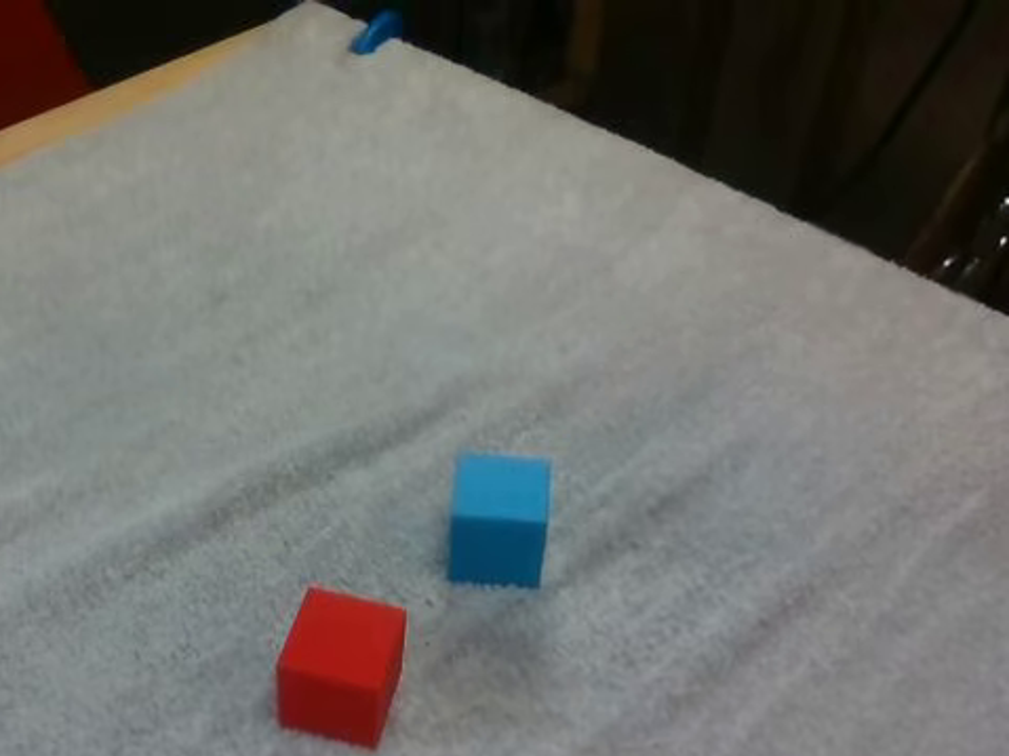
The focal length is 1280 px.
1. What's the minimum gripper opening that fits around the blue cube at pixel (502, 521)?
0.039 m
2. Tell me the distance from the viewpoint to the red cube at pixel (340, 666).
0.453 m
